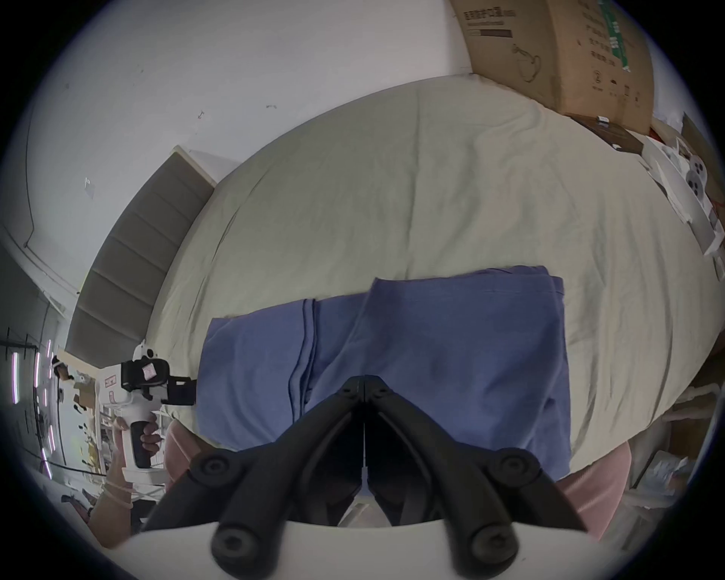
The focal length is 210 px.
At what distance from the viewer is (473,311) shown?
0.168 meters

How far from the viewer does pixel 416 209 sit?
0.827ft

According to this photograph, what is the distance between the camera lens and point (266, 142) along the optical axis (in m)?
0.861

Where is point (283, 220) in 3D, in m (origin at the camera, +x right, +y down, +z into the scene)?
(-0.147, -0.131, 0.370)

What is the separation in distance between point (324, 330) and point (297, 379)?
5.8 cm

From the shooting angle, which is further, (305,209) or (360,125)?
(360,125)

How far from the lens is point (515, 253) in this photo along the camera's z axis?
0.179 metres

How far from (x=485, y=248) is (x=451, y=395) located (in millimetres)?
146

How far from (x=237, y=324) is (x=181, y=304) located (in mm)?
332

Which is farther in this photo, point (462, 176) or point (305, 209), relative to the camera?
point (305, 209)

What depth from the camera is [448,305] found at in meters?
0.179

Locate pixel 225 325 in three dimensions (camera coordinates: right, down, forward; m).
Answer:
(-0.215, 0.056, 0.292)

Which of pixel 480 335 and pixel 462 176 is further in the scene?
pixel 462 176

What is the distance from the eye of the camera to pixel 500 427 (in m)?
0.118

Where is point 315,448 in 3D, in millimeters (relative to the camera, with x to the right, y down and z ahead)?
(-14, 47, 52)

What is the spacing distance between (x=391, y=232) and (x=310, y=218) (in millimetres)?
154

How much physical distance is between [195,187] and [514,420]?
142.8 cm

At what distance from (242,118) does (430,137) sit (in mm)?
988

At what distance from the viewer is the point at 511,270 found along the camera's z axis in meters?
0.172

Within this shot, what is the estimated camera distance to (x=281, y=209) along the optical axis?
0.397 meters

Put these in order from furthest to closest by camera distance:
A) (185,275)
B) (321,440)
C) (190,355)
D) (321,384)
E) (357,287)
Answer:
(185,275) → (190,355) → (357,287) → (321,384) → (321,440)

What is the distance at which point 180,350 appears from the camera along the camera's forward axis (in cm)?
34.7

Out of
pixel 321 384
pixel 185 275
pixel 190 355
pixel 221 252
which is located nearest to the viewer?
pixel 321 384
